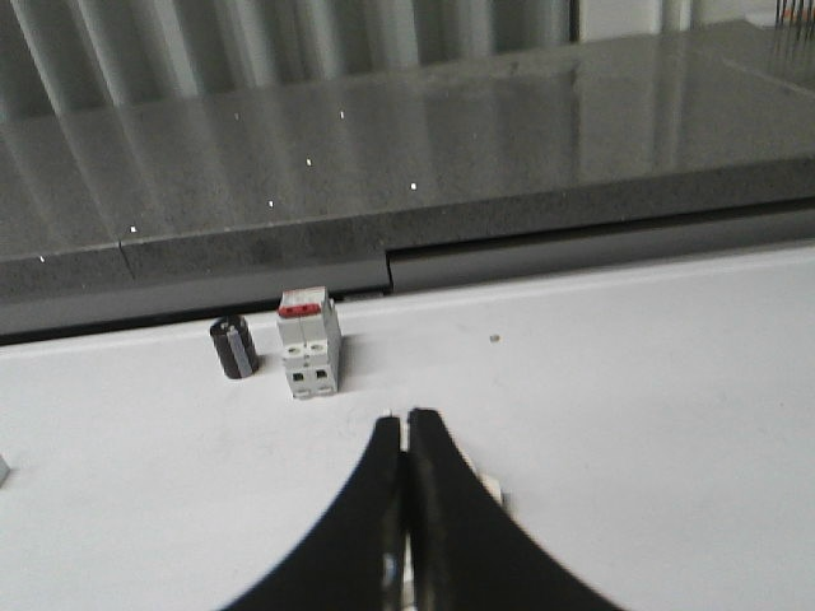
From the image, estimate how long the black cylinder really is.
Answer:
Roughly 5.2 centimeters.
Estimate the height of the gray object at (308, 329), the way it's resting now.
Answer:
Roughly 7.0 centimeters.
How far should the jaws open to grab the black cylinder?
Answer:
Roughly 2.8 centimeters.
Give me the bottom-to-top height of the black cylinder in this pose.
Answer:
Roughly 4.7 centimeters.
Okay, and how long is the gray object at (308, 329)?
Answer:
Roughly 8.4 centimeters.
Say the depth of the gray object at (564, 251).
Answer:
Roughly 58.6 centimeters.
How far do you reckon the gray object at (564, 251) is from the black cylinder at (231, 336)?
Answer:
Roughly 30.9 centimeters.
